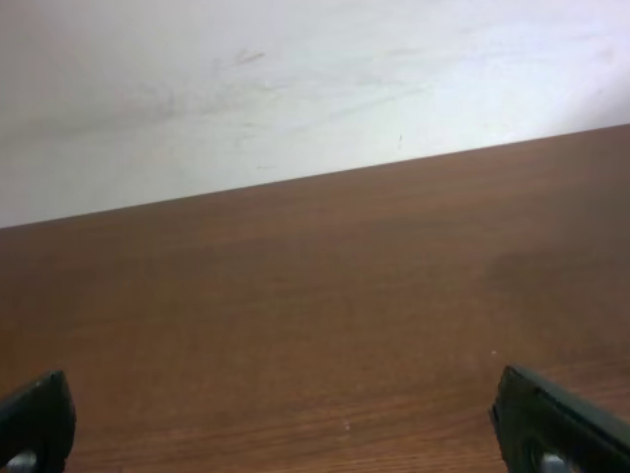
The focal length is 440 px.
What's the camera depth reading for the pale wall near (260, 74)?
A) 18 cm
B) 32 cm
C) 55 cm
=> C
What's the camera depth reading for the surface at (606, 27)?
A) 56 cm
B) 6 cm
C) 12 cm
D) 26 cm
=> A
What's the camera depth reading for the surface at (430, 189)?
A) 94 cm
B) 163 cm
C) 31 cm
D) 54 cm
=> D
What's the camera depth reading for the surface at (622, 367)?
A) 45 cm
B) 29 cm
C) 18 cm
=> B
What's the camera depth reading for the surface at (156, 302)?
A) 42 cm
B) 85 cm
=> A
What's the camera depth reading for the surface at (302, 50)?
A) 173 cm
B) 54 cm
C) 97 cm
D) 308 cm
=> B
